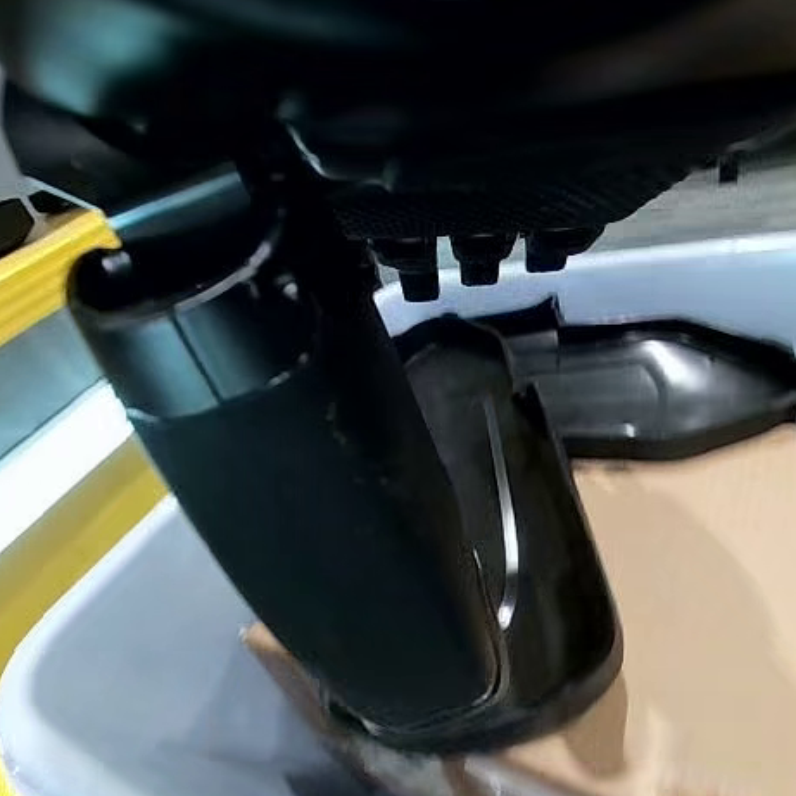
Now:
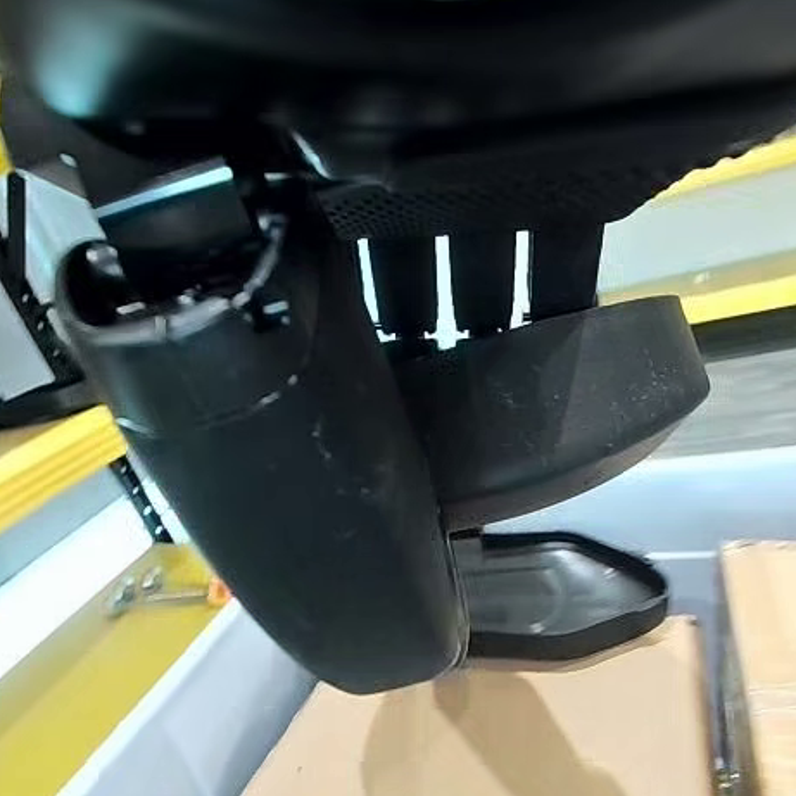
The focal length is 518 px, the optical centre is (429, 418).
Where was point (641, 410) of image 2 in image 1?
moved
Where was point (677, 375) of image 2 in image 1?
moved
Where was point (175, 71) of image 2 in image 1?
on the gripper
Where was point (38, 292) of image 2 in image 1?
hidden
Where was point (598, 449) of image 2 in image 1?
moved
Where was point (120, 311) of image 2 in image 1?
on the gripper
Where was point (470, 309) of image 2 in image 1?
moved
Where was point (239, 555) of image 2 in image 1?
on the gripper
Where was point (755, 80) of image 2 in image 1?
on the gripper
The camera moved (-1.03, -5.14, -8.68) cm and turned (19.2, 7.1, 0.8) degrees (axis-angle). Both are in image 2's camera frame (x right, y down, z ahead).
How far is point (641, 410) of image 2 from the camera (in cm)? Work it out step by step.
Match in image 1: it moved, so can't triangulate
Depth ≈ 8.4 cm
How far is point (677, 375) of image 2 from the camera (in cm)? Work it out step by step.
Match in image 1: it moved, so can't triangulate
Depth ≈ 8.8 cm
